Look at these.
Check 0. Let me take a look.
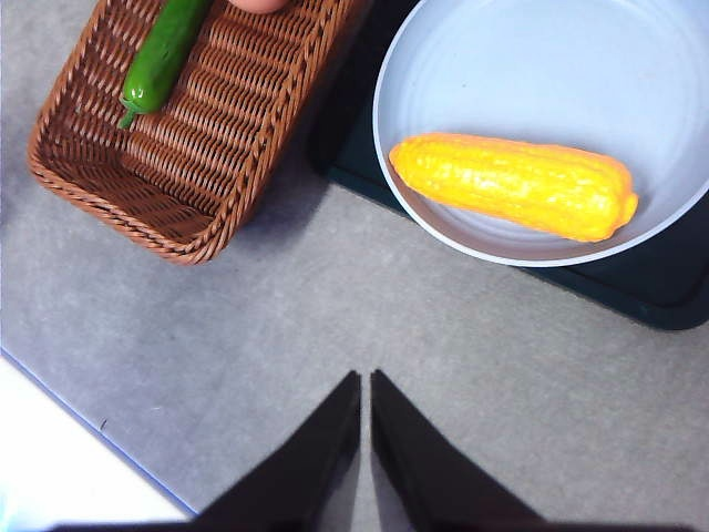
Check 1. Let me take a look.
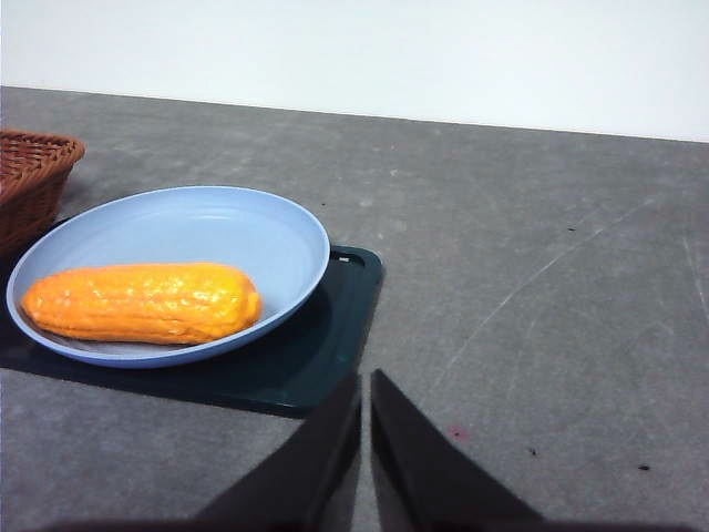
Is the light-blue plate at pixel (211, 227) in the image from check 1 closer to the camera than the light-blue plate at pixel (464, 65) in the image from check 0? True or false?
false
